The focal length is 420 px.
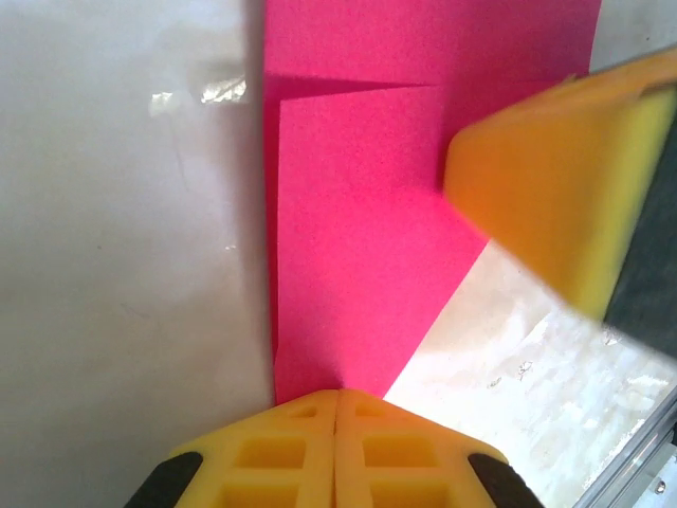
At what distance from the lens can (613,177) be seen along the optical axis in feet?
0.18

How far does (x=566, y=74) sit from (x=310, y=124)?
75 mm

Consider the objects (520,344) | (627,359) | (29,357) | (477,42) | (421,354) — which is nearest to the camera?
(29,357)

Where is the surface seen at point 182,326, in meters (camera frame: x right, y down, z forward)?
(-0.024, 0.011, 0.068)

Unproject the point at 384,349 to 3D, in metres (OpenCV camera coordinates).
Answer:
(0.012, 0.021, 0.095)

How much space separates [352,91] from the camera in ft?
0.24

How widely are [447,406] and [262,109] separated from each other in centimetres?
9.6

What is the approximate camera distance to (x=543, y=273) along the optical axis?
0.07 metres

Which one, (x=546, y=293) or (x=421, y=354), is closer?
(x=421, y=354)

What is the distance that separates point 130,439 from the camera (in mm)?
69

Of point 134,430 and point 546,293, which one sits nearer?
point 134,430

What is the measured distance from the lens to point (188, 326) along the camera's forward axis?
68 mm

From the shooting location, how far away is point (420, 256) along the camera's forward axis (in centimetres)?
9.3

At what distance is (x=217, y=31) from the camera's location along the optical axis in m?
0.06

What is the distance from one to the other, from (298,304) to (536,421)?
0.414 ft

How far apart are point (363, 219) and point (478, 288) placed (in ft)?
0.16

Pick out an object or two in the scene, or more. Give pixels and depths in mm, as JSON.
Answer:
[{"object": "paper", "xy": [360, 212], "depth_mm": 80}]

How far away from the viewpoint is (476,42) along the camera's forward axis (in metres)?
0.09
